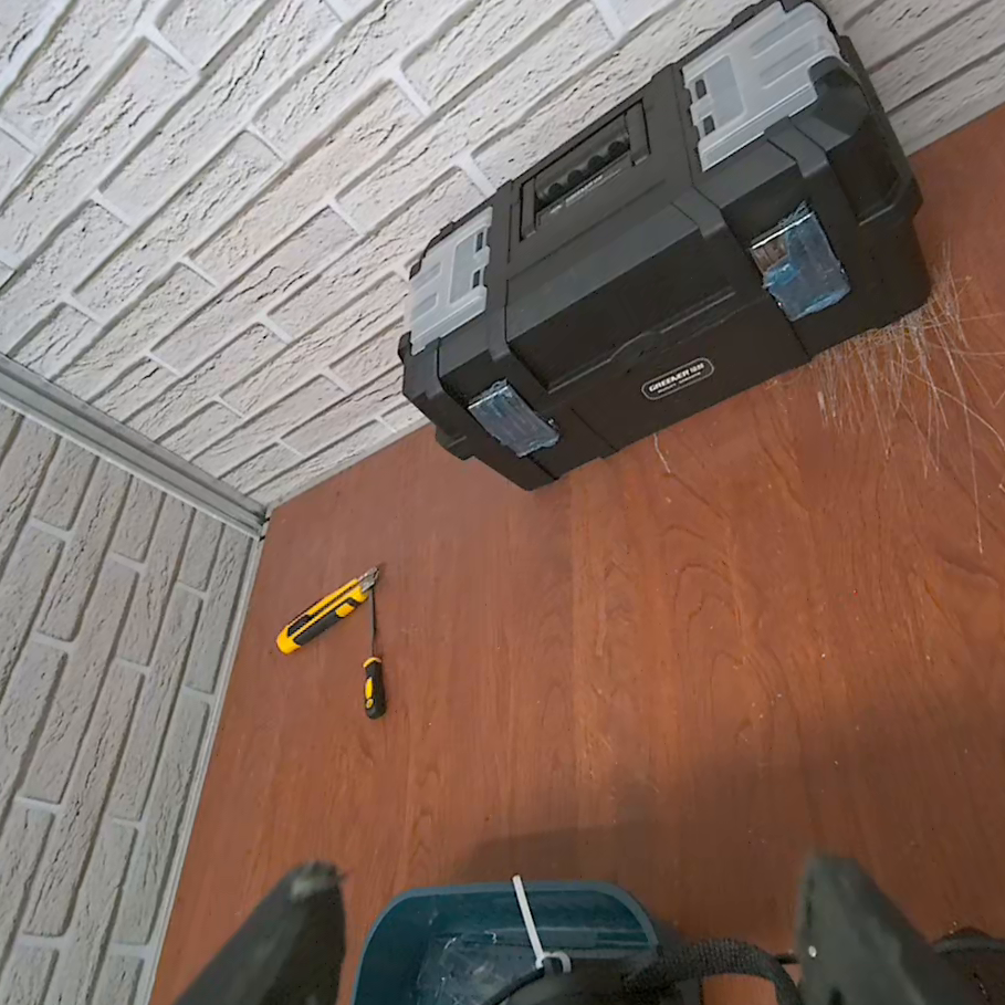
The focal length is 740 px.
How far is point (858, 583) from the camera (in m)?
0.50
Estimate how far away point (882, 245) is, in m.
0.51
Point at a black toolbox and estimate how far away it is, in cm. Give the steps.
Position in the image: (702, 243)
Edge pixels: (404, 361), (891, 130)
Apparent size = √((891 - 404)² + (361 - 130)²) = 539 px
Physical size ≈ 38.8 cm
Distance = focal length × physical size / apparent size = 740 × 38.8 / 539 = 53.3 cm
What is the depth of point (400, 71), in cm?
62.1
